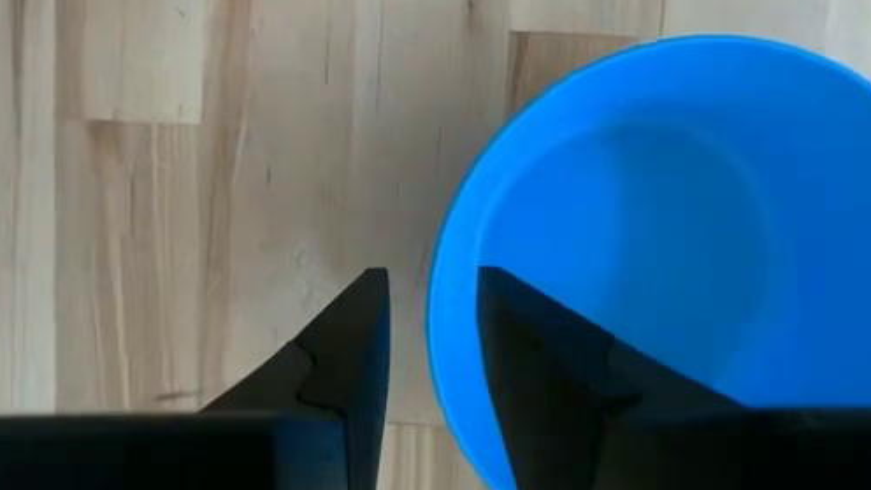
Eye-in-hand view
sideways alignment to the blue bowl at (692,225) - 8.3 centimetres to the right.
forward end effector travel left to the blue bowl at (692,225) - 5.9 centimetres.
